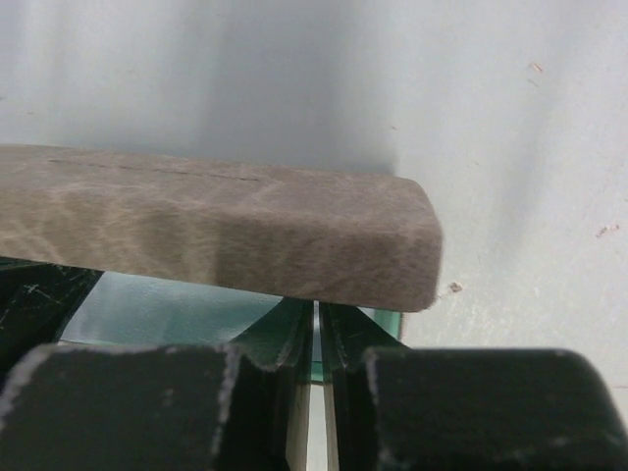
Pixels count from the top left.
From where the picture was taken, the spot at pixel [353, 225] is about 3 inches away.
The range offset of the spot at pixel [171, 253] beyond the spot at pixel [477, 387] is 2 inches.
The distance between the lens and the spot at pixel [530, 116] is 5 inches.
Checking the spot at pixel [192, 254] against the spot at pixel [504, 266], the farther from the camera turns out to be the spot at pixel [504, 266].
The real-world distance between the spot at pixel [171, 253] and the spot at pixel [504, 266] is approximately 5 inches.
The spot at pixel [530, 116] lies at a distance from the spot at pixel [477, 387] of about 5 inches.
